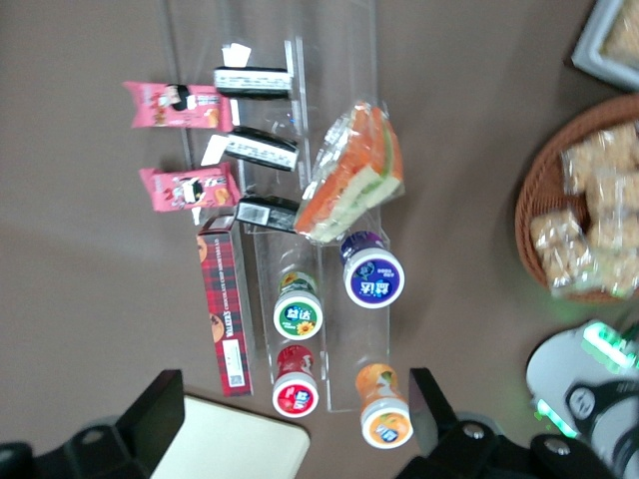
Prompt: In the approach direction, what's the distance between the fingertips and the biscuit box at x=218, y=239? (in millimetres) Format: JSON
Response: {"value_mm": 307}

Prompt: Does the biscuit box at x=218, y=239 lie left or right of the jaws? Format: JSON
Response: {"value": "left"}

